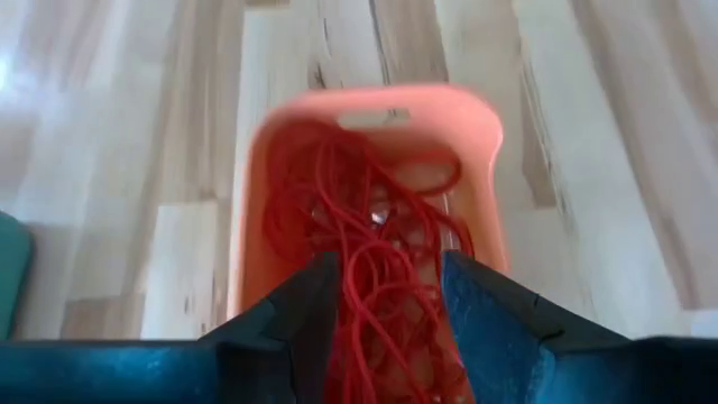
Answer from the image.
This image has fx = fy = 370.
how far in front of the tool tip is the orange basket at (452, 122), along the approach
Tell me briefly.
=> Roughly 6.8 cm.
The orange basket at (452, 122) is to the right of the end effector, true? Write 1 for yes and 0 for no.
=> 1
how far up or down should you move the gripper, in its own frame, to line up on the orange basket at (452, 122)? Tell me briefly.
=> Looks like 3.5 cm up.
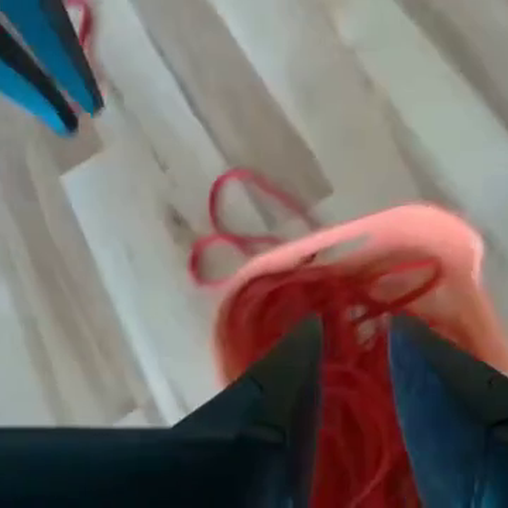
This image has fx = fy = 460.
how far in front of the tool tip is the orange basket at (415, 230), along the approach
Tell me briefly.
=> Roughly 11.6 cm.
The orange basket at (415, 230) is to the right of the end effector, true? Write 1 for yes and 0 for no.
=> 1
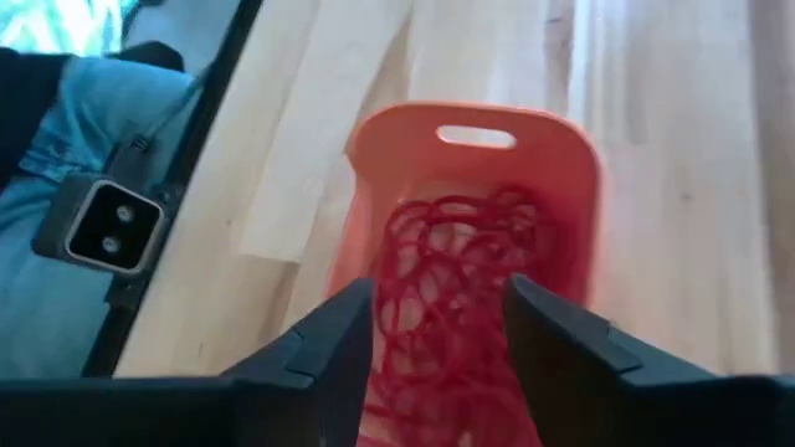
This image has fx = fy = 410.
how far in front of the tool tip is the orange basket at (413, 165), along the approach
Tell me briefly.
=> Roughly 10.3 cm.
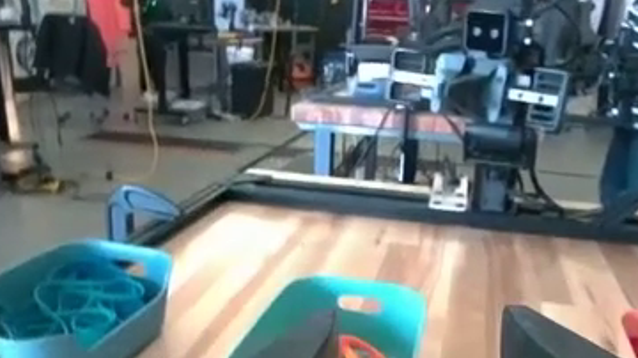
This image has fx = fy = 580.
how far in front of the tool tip is the teal-green basket at (389, 319), along the approach
Tell me briefly.
=> Roughly 28.7 cm.
